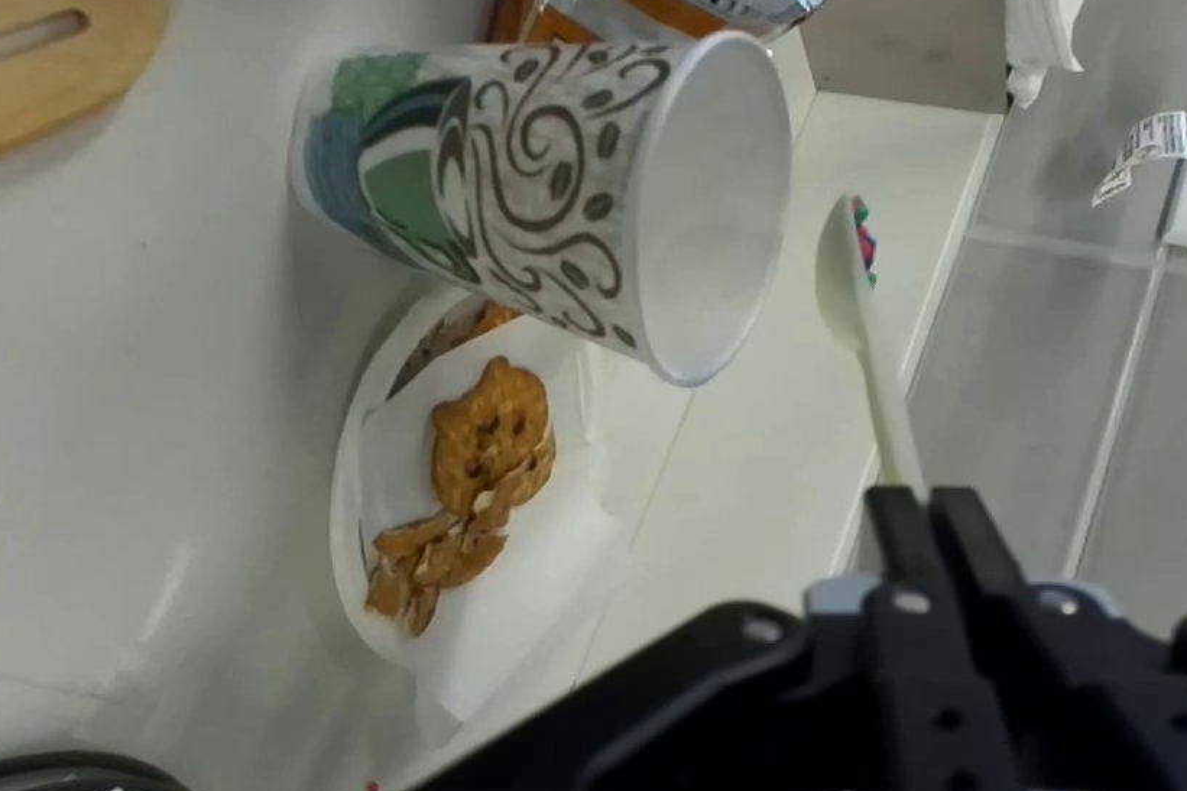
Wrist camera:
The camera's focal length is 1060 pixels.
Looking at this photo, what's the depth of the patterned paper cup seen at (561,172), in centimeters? 23.8 cm
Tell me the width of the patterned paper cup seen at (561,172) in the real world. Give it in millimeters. 66 mm
